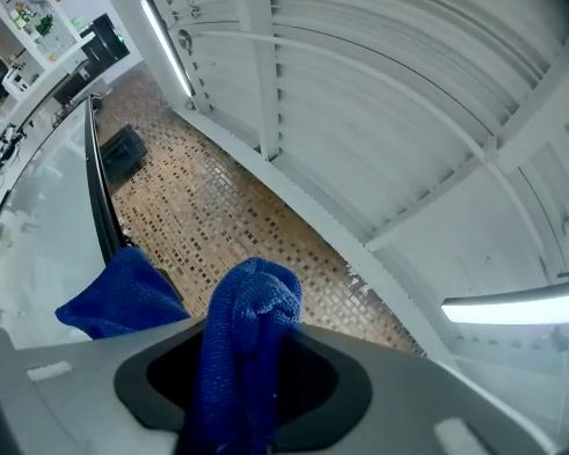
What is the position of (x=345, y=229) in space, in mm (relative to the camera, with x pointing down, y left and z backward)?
(18, -561, -1619)

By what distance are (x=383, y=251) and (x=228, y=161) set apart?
1.743m

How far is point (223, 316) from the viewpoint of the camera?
0.085 m

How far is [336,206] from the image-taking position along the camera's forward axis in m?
1.714

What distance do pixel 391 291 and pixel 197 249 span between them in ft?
5.708

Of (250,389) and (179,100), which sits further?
(179,100)

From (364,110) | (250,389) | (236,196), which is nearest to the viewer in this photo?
(250,389)

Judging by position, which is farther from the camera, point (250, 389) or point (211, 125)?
point (211, 125)

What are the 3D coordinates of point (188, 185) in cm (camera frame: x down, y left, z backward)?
(-45.1, 97.9, -163.4)

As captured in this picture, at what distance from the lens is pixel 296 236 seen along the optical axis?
1.601 m

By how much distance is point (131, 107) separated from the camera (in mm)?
2021

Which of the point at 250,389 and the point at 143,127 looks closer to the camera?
the point at 250,389

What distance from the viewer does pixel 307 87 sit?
1.047m

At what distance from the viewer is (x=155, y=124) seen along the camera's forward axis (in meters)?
1.931

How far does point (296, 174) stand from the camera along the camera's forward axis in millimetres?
1812

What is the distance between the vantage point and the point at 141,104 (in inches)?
80.86

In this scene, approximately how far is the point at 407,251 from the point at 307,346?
160.2cm

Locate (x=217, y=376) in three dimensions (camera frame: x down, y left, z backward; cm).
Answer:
(7.4, 3.0, -6.5)

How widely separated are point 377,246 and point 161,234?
1.927 metres

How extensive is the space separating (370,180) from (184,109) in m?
2.580

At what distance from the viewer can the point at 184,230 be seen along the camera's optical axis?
1.516 m

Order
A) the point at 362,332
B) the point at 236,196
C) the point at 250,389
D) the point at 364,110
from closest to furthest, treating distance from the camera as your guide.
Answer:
1. the point at 250,389
2. the point at 364,110
3. the point at 362,332
4. the point at 236,196

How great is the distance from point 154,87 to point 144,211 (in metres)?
2.679
